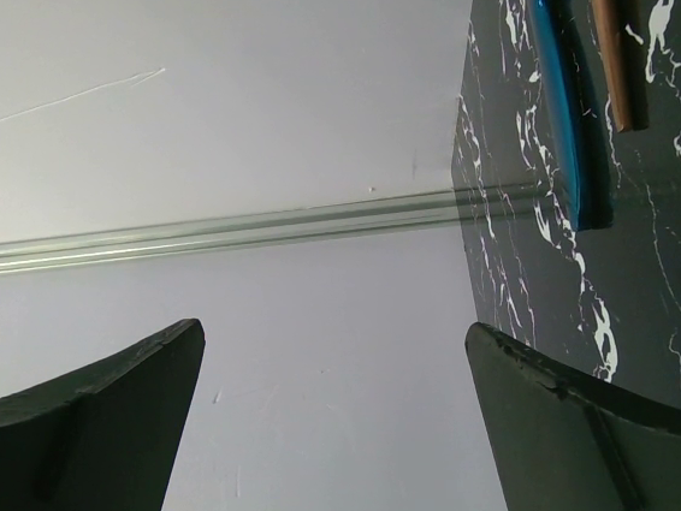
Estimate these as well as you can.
The real-world distance between the spot at pixel <326, 467> and the spot at pixel <318, 72> is approximately 36.3 centimeters.
From the lens, the spot at pixel <311, 434> is about 46.8 centimeters away.
In this image, the depth of the spot at pixel <554, 78> is roughly 19.1 centimeters.
The depth gap between the spot at pixel <621, 25> and the farther spot at pixel <326, 467> is 30.6 centimeters.
Given the spot at pixel <283, 378> and the spot at pixel <657, 202>, the farther one from the lens is the spot at pixel <283, 378>.
The scene depth at the spot at pixel <318, 72> is 38.7 centimeters.
